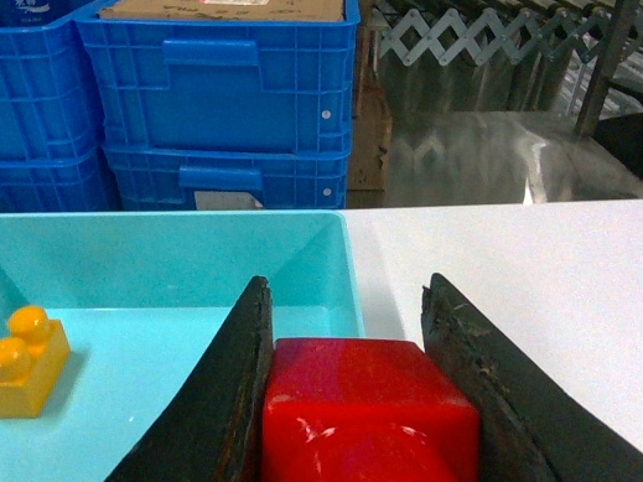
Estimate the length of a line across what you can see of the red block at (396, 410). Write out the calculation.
Real span: about 3.3 cm
Edges: (264, 410), (476, 410)
Span in the image = 476 - 264 = 212 px
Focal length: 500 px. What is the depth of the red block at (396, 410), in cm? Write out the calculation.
Distance from the camera = focal length * real span / span in the image = 500 * 3.3 / 212 = 7.8 cm
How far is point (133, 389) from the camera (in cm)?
37.5
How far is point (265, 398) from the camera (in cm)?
7.5
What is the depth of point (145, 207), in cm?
67.7
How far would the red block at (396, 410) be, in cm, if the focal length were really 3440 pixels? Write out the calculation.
Distance from the camera = focal length * real span / span in the image = 3440 * 3.3 / 212 = 53.5 cm
